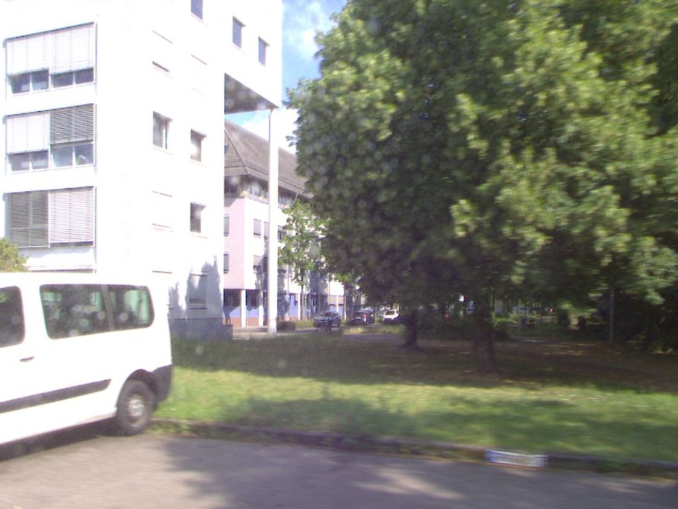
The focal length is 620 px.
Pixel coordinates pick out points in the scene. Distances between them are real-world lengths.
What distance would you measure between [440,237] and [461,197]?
736 millimetres

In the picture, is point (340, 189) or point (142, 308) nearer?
point (142, 308)

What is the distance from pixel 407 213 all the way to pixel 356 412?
5164mm

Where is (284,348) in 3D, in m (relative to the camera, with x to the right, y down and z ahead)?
(-2.10, 3.41, 23.22)

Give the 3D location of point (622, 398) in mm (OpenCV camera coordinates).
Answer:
(4948, 2462, 11502)

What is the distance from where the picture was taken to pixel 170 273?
2564cm

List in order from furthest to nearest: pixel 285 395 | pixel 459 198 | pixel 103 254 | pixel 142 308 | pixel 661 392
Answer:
pixel 103 254 → pixel 661 392 → pixel 459 198 → pixel 285 395 → pixel 142 308

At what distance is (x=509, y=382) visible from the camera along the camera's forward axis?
45.0 feet

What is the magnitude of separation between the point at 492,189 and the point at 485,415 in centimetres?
376

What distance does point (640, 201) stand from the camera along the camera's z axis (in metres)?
10.8

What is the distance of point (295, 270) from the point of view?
54174 mm

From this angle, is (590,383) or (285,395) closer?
(285,395)

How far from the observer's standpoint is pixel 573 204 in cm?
1115

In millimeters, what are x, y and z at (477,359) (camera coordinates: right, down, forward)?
(2929, 2174, 13597)

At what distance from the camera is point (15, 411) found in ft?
20.2

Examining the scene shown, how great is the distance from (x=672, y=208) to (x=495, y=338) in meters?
18.1

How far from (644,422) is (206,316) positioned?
21.9 meters

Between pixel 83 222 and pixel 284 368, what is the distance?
1251 cm

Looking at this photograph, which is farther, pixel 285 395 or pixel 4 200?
pixel 4 200

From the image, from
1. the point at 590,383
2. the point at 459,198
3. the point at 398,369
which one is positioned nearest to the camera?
the point at 459,198

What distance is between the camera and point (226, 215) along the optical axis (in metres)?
52.0

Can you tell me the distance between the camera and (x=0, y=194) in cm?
2458

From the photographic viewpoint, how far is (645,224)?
10.8m
